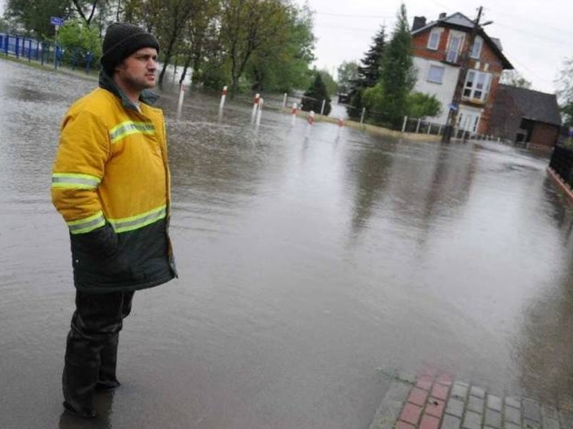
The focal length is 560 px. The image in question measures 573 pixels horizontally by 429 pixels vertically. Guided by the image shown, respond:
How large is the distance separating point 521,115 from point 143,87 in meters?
65.4

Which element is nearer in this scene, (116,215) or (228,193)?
(116,215)

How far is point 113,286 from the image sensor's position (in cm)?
267

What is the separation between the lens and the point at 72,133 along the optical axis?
7.86ft

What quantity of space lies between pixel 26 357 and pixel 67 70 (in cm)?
3069

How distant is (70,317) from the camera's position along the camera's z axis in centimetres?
387

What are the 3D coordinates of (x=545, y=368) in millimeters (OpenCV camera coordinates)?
(1959, 1169, 4266)

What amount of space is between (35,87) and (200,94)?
18.6 meters

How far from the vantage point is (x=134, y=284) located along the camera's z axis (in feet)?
9.04

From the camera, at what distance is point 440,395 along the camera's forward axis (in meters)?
3.58

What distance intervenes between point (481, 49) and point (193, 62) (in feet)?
86.1

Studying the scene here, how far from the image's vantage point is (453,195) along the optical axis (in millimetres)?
12501

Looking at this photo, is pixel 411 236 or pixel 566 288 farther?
pixel 411 236

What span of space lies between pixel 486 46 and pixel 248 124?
38.5 m

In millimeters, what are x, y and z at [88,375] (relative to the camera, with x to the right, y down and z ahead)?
(-992, 807, 2820)

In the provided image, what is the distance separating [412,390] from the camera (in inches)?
141

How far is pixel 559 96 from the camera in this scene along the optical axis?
67268 mm

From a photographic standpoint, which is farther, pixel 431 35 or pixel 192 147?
pixel 431 35

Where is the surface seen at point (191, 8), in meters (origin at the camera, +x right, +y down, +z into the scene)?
(-6.22, -13.44, 36.69)

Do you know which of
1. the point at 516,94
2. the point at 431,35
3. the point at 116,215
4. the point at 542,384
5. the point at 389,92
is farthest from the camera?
the point at 516,94

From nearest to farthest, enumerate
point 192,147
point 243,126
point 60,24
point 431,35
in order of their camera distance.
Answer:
point 192,147 < point 243,126 < point 60,24 < point 431,35

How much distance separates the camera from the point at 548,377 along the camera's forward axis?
4141 mm

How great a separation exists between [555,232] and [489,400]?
23.9 feet
